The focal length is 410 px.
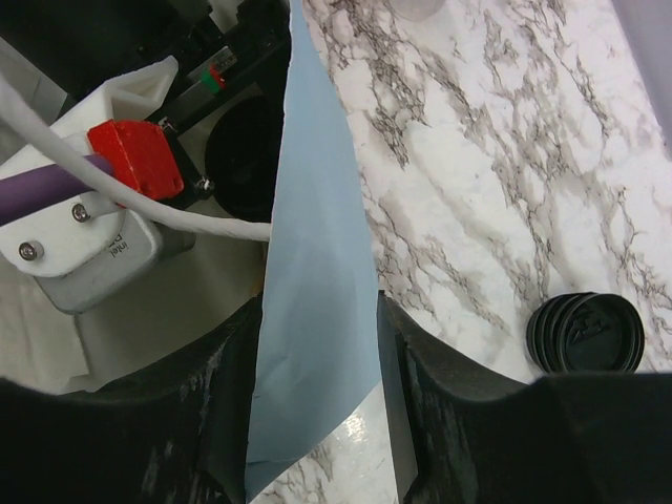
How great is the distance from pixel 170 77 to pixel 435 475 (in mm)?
150

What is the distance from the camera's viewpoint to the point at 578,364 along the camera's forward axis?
1.265ft

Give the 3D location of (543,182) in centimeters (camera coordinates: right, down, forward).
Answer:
(22.6, -7.9, 45.2)

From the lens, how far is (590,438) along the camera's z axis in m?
0.031

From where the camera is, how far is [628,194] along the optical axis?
46.8 centimetres

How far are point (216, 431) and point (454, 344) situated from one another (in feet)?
1.172

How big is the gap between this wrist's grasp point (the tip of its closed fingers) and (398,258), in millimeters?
273

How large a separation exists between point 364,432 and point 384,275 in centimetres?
14.9

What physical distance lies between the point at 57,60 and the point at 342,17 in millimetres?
354

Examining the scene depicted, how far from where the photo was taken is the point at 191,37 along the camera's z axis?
15.2cm

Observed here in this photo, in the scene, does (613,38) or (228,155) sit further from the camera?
(613,38)

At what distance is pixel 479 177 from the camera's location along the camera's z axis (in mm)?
440

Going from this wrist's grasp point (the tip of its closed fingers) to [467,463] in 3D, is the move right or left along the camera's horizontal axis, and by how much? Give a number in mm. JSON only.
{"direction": "right", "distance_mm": 24}

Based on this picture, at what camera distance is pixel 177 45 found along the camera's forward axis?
0.501ft

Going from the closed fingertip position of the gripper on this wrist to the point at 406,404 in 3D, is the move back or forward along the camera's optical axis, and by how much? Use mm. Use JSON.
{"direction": "back", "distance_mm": 60}

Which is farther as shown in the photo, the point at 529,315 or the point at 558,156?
the point at 558,156

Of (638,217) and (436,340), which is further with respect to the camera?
(638,217)

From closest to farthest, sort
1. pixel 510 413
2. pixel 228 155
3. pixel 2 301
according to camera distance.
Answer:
pixel 510 413 < pixel 228 155 < pixel 2 301

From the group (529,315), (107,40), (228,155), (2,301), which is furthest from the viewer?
(529,315)

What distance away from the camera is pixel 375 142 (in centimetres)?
42.5

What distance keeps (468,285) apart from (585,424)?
40.7cm

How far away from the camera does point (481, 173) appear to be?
44.1 centimetres

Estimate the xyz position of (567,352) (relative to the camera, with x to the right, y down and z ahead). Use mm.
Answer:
(214, 92, 383)

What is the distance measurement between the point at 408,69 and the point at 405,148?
0.090 m

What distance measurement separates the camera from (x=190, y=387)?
0.246 ft

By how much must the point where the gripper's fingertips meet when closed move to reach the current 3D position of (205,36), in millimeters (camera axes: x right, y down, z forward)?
(-44, -102, 5)

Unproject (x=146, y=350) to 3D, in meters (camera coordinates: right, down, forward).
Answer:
(-0.168, 0.084, 0.357)
